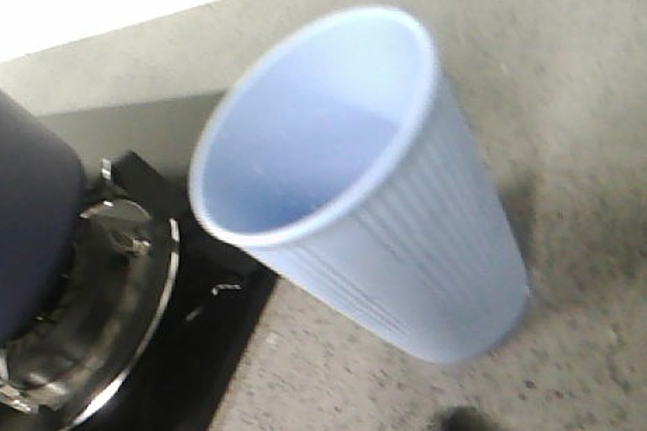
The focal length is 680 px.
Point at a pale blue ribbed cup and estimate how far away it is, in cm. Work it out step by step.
Pixel: (338, 169)
Opposite edges: (278, 44), (410, 353)
Apparent span = sqrt((410 - 278)^2 + (353 - 44)^2) = 336 px
Real span: about 11.5 cm
Distance = focal length * real span / apparent span = 680 * 11.5 / 336 = 23.3 cm
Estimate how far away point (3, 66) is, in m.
0.816
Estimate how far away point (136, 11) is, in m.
0.615
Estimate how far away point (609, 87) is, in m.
0.274
